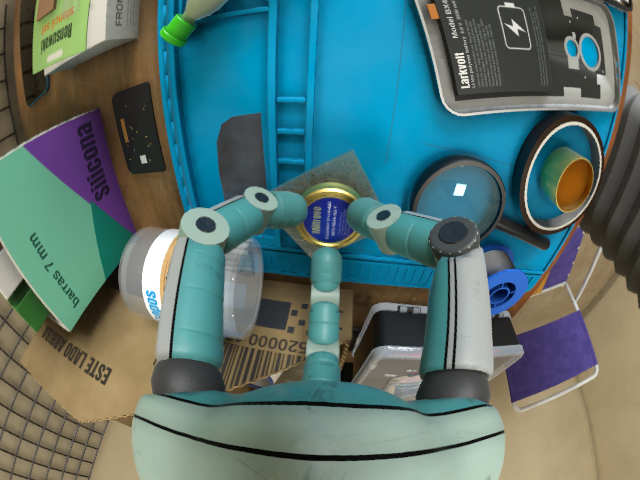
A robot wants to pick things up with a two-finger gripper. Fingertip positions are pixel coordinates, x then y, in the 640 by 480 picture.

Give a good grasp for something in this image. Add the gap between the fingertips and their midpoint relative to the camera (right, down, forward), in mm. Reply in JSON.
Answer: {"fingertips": [[542, 213], [581, 137]], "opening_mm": 61, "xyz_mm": [159, -41, 102]}

